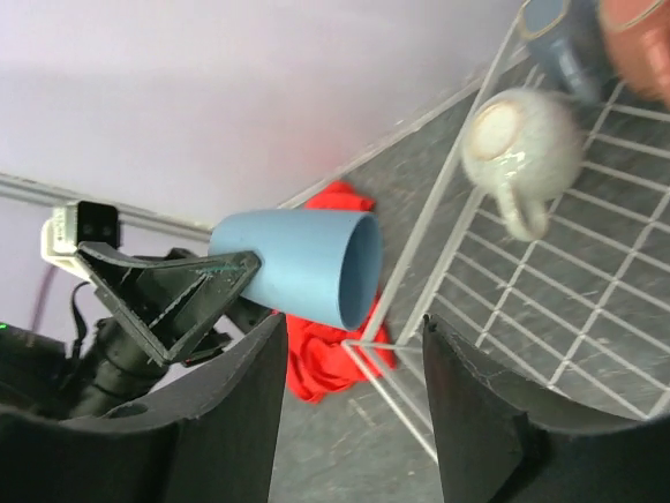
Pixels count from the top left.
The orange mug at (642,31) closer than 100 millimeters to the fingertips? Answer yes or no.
No.
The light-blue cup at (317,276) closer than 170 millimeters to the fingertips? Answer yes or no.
Yes.
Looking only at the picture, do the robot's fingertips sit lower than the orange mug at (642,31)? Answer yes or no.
Yes.
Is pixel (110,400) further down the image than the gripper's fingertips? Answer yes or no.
Yes.
